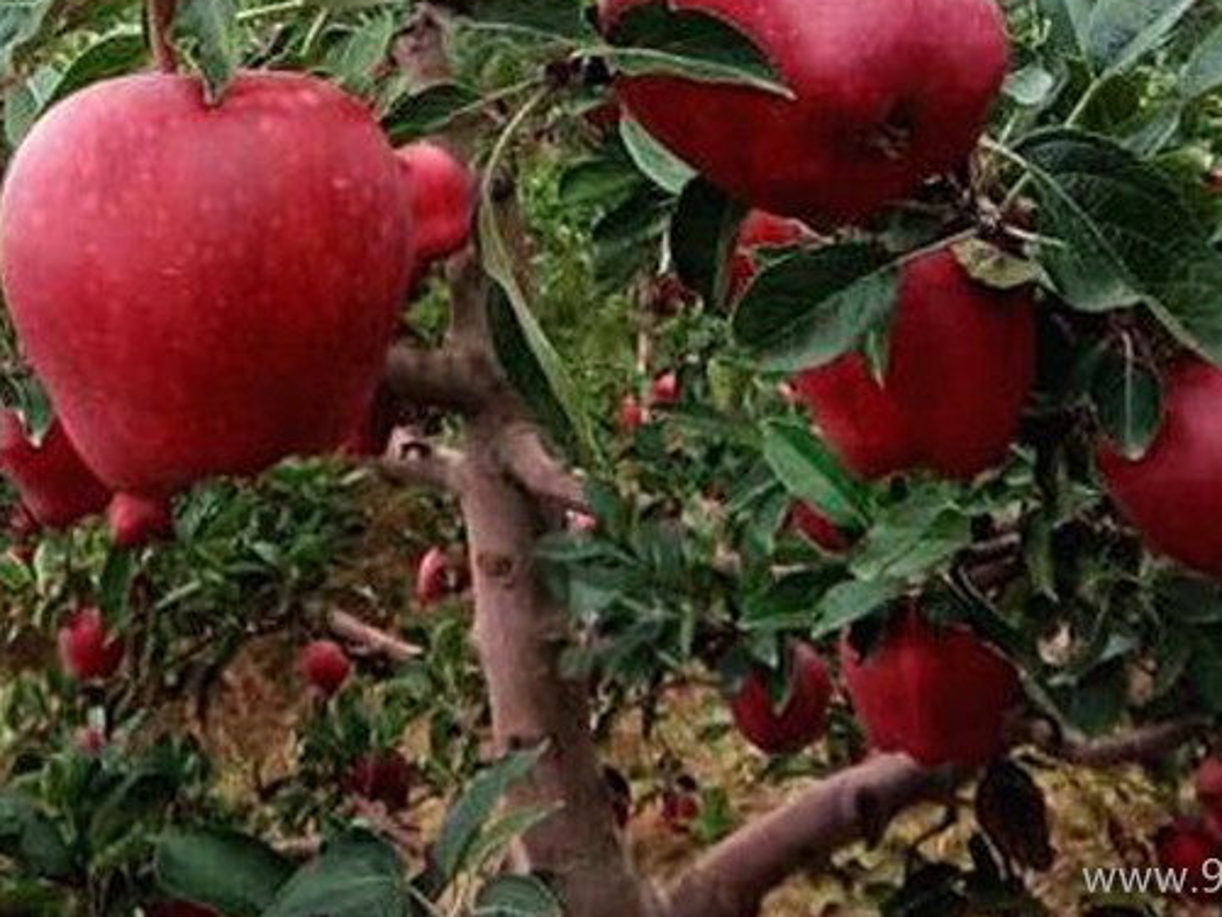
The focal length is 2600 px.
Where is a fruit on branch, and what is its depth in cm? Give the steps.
Position in the image: (206, 271)
Edges: (108, 481), (293, 76)
Apparent span = √((293 - 108)² + (481 - 76)²) = 445 px
Physical span ≈ 8.4 cm
Distance from the camera = focal length · physical span / apparent span = 2600 · 8.4 / 445 = 49.1 cm
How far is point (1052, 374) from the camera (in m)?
0.66
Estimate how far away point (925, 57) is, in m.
0.51
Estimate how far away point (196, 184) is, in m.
0.48
